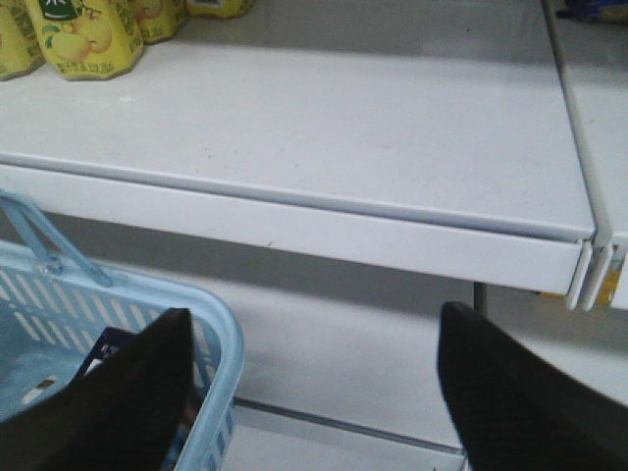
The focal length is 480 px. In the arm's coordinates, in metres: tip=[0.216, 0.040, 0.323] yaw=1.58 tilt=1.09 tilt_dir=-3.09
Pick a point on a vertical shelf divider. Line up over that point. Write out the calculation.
Vertical shelf divider: at (585, 160)
Spot straight below the gripper: (322, 430)
Offset right in the image ~ 0.145 m
Offset up in the image ~ 0.147 m
Image right, in the arm's axes = (cos(yaw), sin(yaw)) = (cos(1.58), sin(1.58)) = (-0.009, 1.000)
Image up, in the arm's axes = (-sin(yaw), cos(yaw)) = (-1.000, -0.009)
Move = offset right * image right + offset up * image up = 0.145 * (-0.009, 1.000) + 0.147 * (-1.000, -0.009) = (-0.148, 0.144) m
Goal = tip + move = (0.216, 0.040) + (-0.148, 0.144) = (0.068, 0.184) m
Distance to move = sqrt((-0.148)**2 + 0.144**2) = 0.206 m
Already lined up (within 0.02 m)? 0.206 >= 0.02, so no
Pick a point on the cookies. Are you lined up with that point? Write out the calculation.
Cookies: at (100, 347)
Spot straight below the gripper: (322, 430)
Offset right in the image ~ -0.161 m
Offset up in the image ~ 0.102 m
Image right, in the arm's axes = (cos(yaw), sin(yaw)) = (cos(1.58), sin(1.58)) = (-0.009, 1.000)
Image up, in the arm's axes = (-sin(yaw), cos(yaw)) = (-1.000, -0.009)
Move = offset right * image right + offset up * image up = -0.161 * (-0.009, 1.000) + 0.102 * (-1.000, -0.009) = (-0.101, -0.162) m
Goal = tip + move = (0.216, 0.040) + (-0.101, -0.162) = (0.115, -0.122) m
Distance to move = sqrt((-0.101)**2 + (-0.162)**2) = 0.191 m
Lined up (within 0.02 m)? 0.191 >= 0.02, so no
